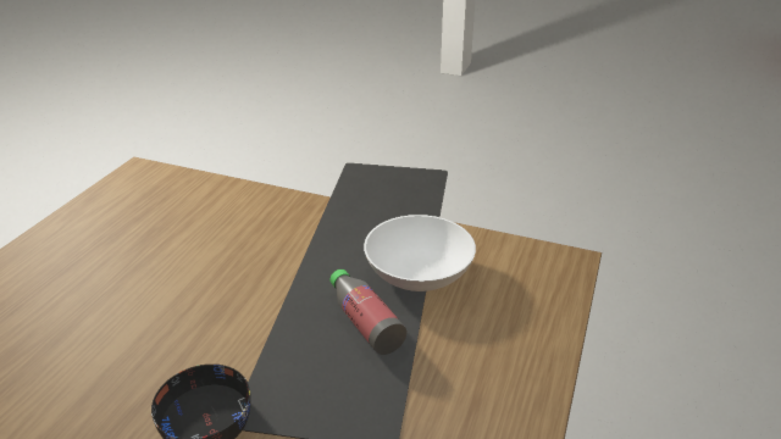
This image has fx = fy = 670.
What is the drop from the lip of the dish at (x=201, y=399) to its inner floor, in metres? 0.034 m
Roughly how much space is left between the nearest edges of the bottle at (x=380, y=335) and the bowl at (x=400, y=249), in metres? 0.026 m
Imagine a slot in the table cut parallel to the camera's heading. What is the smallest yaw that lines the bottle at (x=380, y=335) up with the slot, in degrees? 30°
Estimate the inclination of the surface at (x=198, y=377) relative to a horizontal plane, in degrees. 80°
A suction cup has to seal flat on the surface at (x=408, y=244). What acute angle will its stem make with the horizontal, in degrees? 50°
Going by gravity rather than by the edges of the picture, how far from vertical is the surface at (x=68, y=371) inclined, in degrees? 90°
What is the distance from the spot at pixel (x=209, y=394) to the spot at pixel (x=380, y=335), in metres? 0.240 m
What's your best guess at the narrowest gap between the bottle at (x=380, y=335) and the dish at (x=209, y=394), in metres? 0.176 m
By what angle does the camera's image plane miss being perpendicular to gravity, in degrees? 56°
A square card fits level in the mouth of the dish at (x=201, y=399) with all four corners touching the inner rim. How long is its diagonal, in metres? 0.119 m
